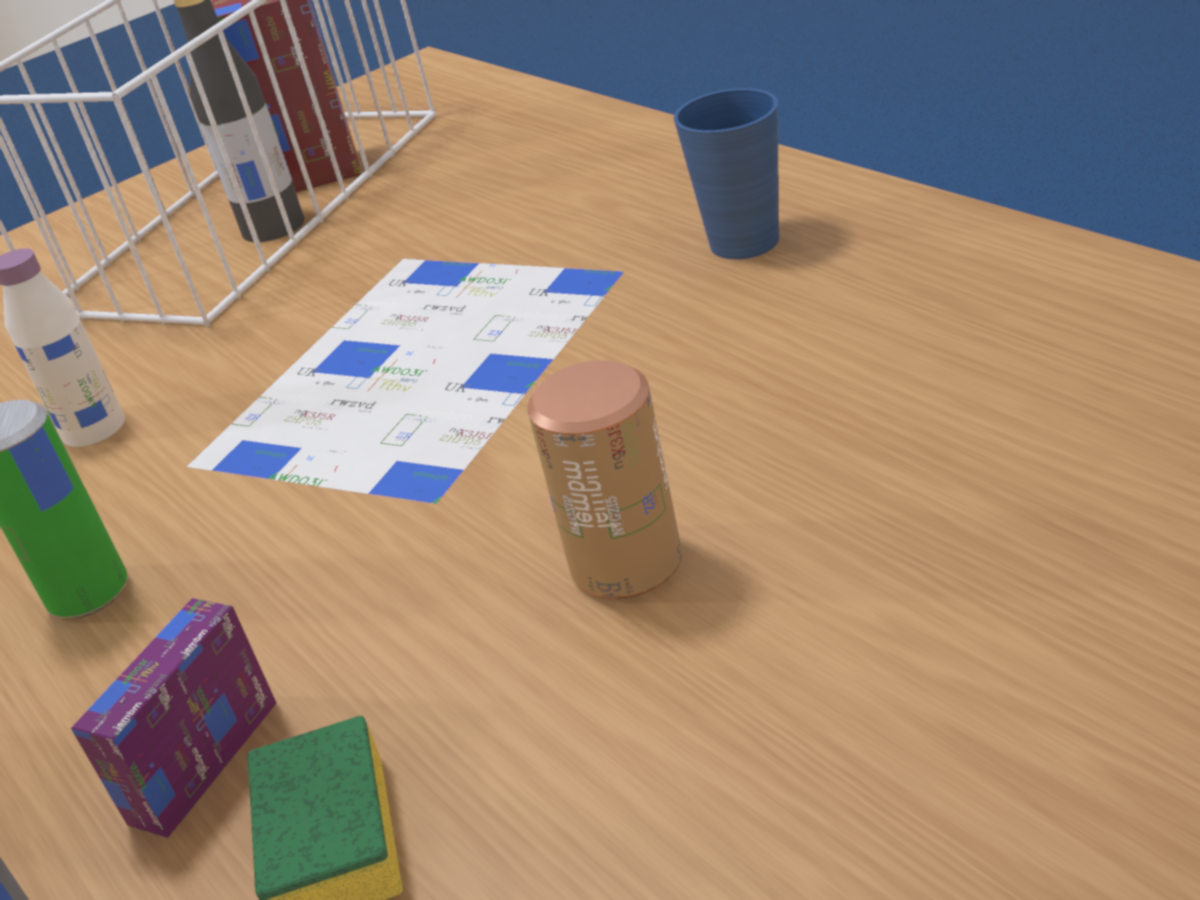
Prompt: Is the box located at (176, 716) at a shallower depth than the spot at pixel (875, 325)? Write 1 for yes and 0 for no.
Response: 1

Prompt: In this picture, how far from the camera is the cup located at (734, 168)? I need it in mm.
Response: 1029 mm

Prompt: For the log: distance between the box located at (176, 716) and the cup located at (734, 168)? I need it in mm.
Response: 566 mm

Prompt: Which has the larger distance to the camera, the can located at (606, 477) or the spot at pixel (369, 196)?
Response: the spot at pixel (369, 196)

Prompt: Which is at a greater distance from the camera, the spot at pixel (336, 470) or the spot at pixel (883, 160)?
Response: the spot at pixel (883, 160)

